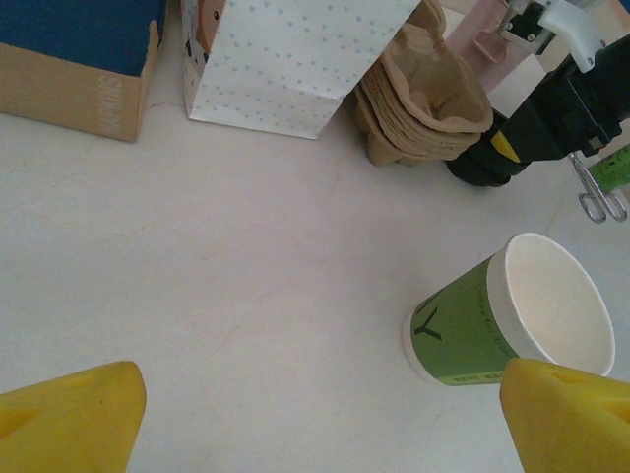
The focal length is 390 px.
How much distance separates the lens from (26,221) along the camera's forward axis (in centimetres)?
21.6

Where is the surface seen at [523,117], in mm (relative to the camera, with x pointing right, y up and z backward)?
(174, 99, -322)

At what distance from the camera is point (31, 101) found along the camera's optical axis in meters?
0.227

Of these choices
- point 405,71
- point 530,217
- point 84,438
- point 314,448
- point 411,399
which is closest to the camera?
point 84,438

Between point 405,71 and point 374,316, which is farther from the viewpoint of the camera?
point 405,71

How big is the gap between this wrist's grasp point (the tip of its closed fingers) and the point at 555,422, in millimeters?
49

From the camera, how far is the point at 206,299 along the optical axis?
241 mm

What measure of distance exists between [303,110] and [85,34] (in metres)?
0.170

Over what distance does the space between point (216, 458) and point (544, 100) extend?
0.346 m

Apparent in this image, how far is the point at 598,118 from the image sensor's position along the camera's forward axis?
0.944ft

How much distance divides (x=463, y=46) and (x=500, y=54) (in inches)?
1.73

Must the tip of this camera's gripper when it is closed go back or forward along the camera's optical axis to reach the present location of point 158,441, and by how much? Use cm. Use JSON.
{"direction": "forward", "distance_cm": 10.4}

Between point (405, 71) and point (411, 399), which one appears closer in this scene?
point (411, 399)

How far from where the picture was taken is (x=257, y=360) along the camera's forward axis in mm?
238

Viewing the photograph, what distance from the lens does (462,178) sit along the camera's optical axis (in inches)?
16.16

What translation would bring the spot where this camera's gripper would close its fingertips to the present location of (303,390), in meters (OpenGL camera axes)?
(-0.009, -0.062, -0.149)

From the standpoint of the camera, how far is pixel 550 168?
0.542 m

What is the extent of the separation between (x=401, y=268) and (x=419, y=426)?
0.395 feet

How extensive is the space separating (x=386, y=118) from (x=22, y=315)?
0.276 metres

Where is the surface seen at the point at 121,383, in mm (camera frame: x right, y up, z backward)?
(-43, -33, -85)

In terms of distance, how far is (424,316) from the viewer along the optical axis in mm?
272

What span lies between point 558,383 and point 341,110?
1.143 ft

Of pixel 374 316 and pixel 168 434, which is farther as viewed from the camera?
pixel 374 316

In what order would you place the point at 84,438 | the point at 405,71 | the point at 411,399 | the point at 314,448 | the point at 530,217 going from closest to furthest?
the point at 84,438
the point at 314,448
the point at 411,399
the point at 405,71
the point at 530,217

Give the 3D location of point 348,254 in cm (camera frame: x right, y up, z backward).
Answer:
(2.6, -1.5, -30.8)

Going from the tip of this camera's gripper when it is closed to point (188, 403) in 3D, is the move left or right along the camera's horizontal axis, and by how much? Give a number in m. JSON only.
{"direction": "left", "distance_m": 0.071}

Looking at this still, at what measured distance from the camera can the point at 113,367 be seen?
0.086 metres
